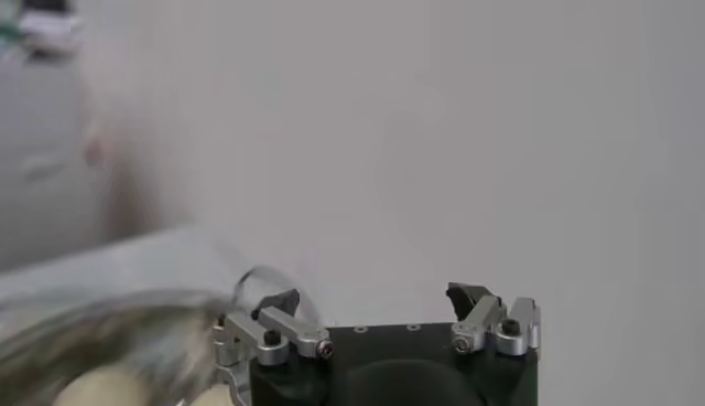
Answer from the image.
[request] Can you tell how far the spot at [410, 279] is from the camera (centimeters)?
[reply] 49.8 cm
[request] At what distance from the camera does the spot at [666, 160] appear (centimeters)?
[reply] 29.0 cm
[request] Estimate the distance from the camera to the spot at [637, 41]. Use centimeters.
[reply] 28.8 cm
[request] Find the depth of the spot at [144, 243]. Use centimeters.
[reply] 77.3 cm
[request] the depth at the spot at [9, 279] (centimeters)?
[reply] 62.0 cm
[request] How far from the camera would you say the spot at [263, 236] is (centimeters)?
[reply] 69.5 cm
